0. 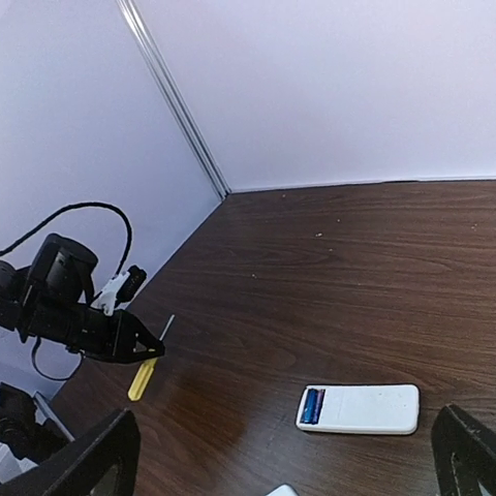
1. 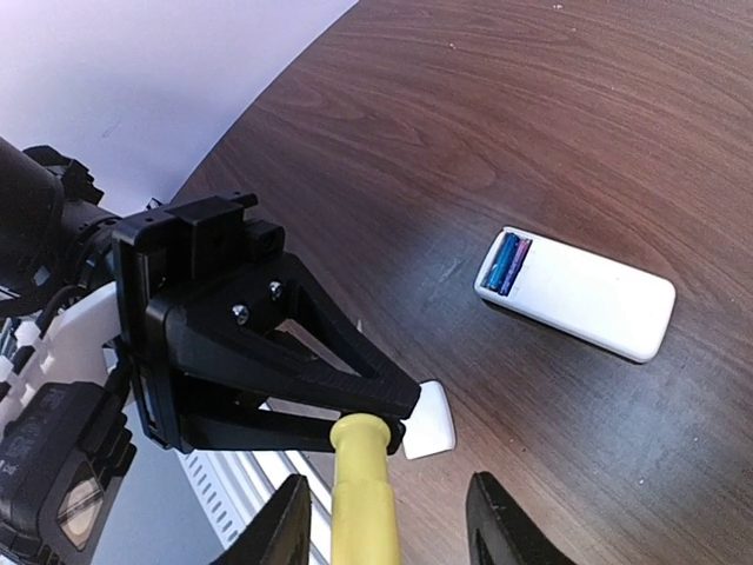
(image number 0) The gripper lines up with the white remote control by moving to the right.
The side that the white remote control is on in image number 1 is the right.
